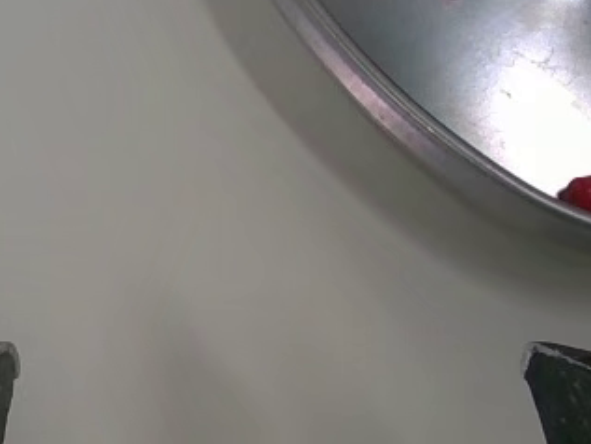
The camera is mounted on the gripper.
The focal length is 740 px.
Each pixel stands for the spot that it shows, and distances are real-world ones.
distance from pixel column 81, row 53 to pixel column 299, row 331? Tell me briefly. Answer: 8.5 cm
Estimate the camera's range to pixel column 491, row 260. Tell me briefly. Answer: Looks like 15.6 cm.
Under 7.2 cm from the camera, pixel column 164, row 379? Reply YES or NO. Answer: NO
Calculate the distance from pixel column 491, row 260 to pixel column 586, row 144. Tell me briefly. Answer: Looks like 3.2 cm.
What distance separates pixel column 401, row 2 from pixel column 392, row 336? Tell me briefly. Answer: ~7.6 cm
